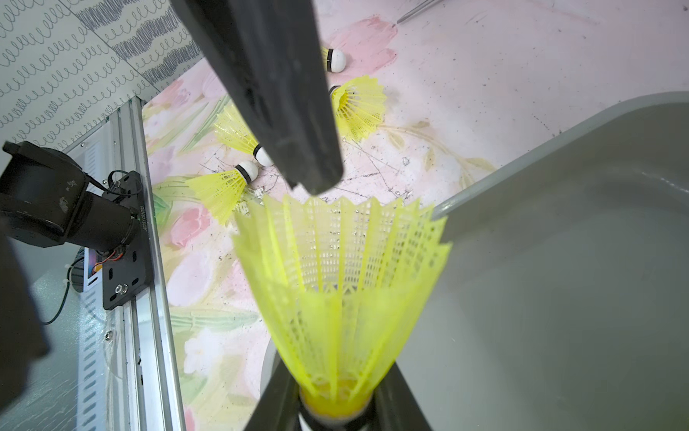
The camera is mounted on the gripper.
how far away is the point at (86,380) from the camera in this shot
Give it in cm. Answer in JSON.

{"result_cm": 29.4}

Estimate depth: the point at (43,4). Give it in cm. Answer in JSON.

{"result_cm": 37.1}

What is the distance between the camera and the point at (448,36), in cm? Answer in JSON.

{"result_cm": 32.4}

